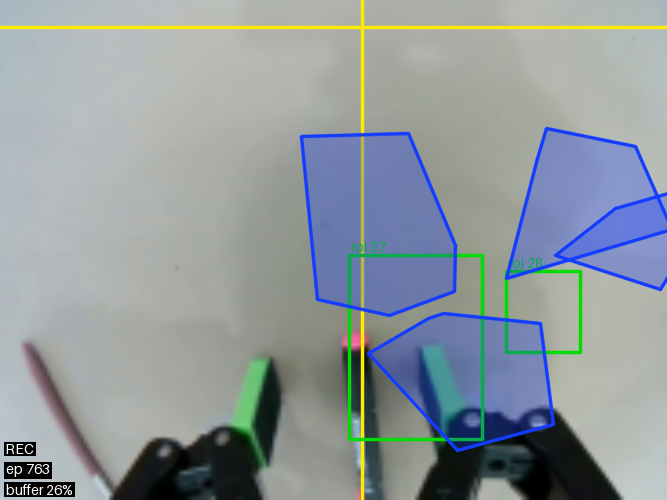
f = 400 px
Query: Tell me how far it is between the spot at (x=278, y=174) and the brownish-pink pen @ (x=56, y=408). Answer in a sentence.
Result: As the crow flies, the spot at (x=278, y=174) to the brownish-pink pen @ (x=56, y=408) is 18.4 centimeters.
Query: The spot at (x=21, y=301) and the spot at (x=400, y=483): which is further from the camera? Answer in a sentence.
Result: For the spot at (x=21, y=301) versus the spot at (x=400, y=483), the deeper object is the spot at (x=400, y=483).
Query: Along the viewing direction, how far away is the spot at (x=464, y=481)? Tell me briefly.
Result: The depth of the spot at (x=464, y=481) is 7.7 centimeters.
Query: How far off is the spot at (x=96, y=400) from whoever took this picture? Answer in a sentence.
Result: From the viewpoint of this photo, the spot at (x=96, y=400) is 17.3 centimeters away.
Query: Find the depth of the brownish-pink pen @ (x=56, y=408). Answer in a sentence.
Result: The range from the camera to the brownish-pink pen @ (x=56, y=408) is 17.5 centimeters.
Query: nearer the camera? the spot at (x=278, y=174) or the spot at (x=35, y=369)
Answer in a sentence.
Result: Looking at the spot at (x=278, y=174) and the spot at (x=35, y=369), what sits nearer the lens is the spot at (x=278, y=174).
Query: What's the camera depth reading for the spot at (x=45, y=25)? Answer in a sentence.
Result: The distance between the lens and the spot at (x=45, y=25) is 10.7 centimeters.
